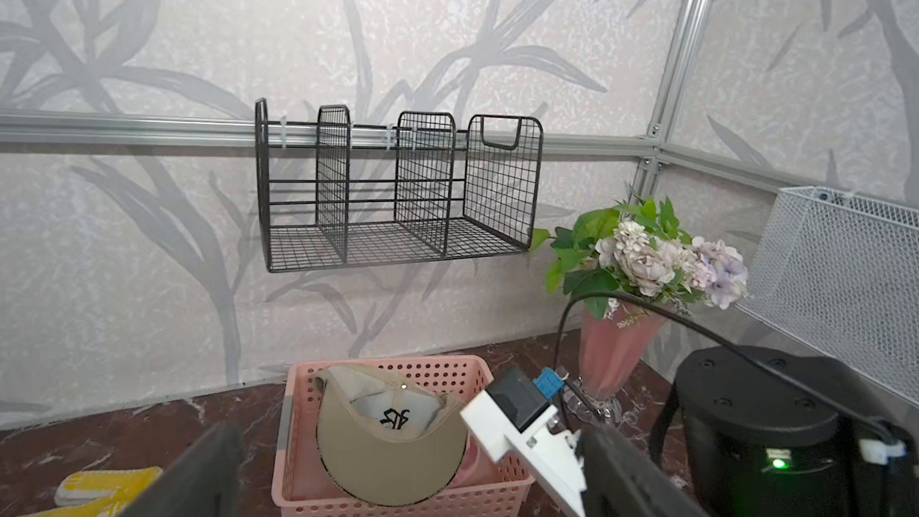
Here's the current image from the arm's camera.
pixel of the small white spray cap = no small white spray cap in view
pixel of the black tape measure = can't see any black tape measure
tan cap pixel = column 390, row 447
